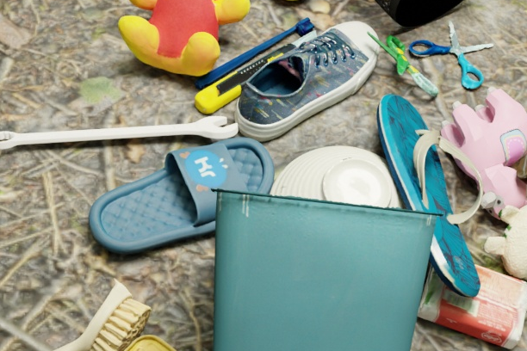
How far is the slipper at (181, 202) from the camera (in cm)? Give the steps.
Edge pixels: (88, 219), (273, 170)
Physical size across the line of sight ≈ 20.8 cm
Size in pixels = √((273 - 88)² + (219 - 170)²) = 191 px
Focal length ≈ 790 px
Depth = focal length × physical size / size in pixels = 790 × 20.8 / 191 = 86.0 cm
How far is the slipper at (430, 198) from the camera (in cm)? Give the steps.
Edge pixels: (396, 94), (463, 296)
Physical size across the line of sight ≈ 23.7 cm
Size in pixels = √((463 - 396)² + (296 - 94)²) = 213 px
Depth = focal length × physical size / size in pixels = 790 × 23.7 / 213 = 87.9 cm
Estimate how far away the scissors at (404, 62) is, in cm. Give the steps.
Edge pixels: (369, 32), (437, 95)
Physical size across the line of sight ≈ 12.0 cm
Size in pixels = √((437 - 369)² + (95 - 32)²) = 93 px
Depth = focal length × physical size / size in pixels = 790 × 12.0 / 93 = 101.9 cm
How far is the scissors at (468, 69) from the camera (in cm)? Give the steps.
Edge pixels: (411, 42), (481, 85)
Physical size across the line of sight ≈ 11.1 cm
Size in pixels = √((481 - 411)² + (85 - 42)²) = 82 px
Depth = focal length × physical size / size in pixels = 790 × 11.1 / 82 = 106.9 cm
